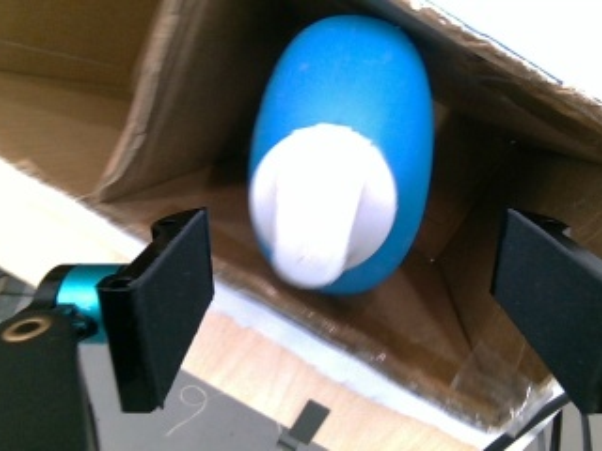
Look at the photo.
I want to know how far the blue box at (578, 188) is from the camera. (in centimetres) 15.9 cm.
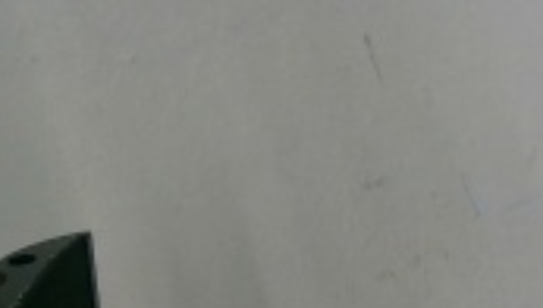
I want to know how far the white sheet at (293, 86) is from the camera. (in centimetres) 21.2 cm.
